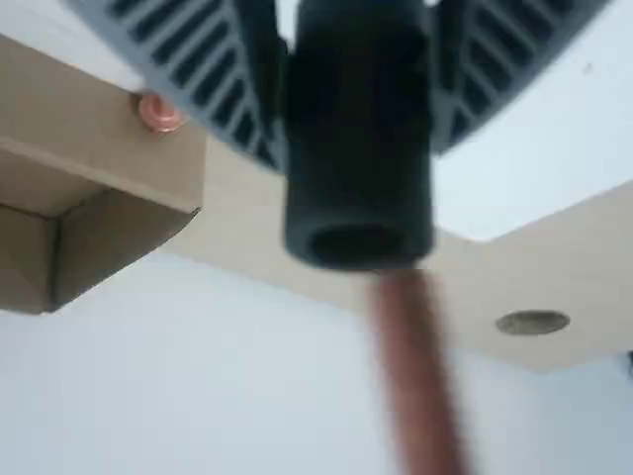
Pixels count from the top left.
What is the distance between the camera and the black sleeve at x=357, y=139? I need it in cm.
8.7 cm.
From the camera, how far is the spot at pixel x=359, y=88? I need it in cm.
8.8 cm.
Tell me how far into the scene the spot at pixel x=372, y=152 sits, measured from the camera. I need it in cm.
8.8 cm.
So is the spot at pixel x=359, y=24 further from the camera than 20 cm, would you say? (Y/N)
N.
